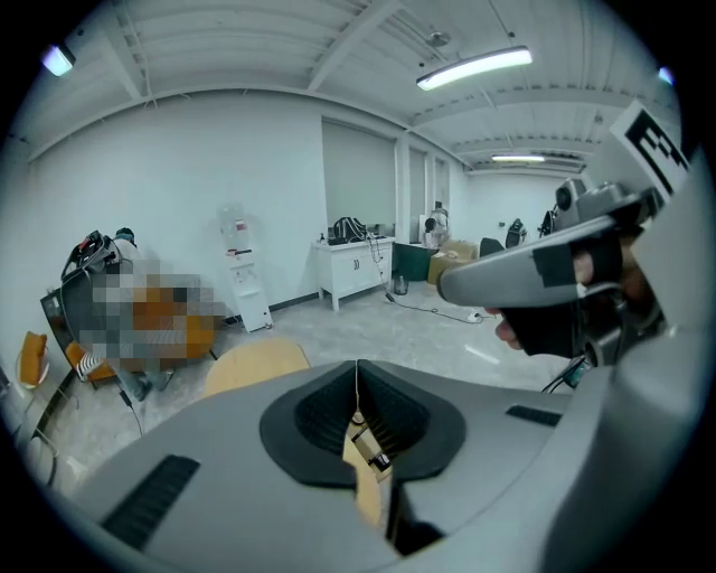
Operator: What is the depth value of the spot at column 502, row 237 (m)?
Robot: 3.94 m.
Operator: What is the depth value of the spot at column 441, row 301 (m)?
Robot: 2.07 m.
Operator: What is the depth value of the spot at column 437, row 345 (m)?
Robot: 1.35 m.
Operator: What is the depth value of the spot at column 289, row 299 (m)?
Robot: 2.07 m.
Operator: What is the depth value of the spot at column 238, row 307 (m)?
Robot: 1.44 m.
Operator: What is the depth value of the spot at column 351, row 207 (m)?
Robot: 2.41 m.
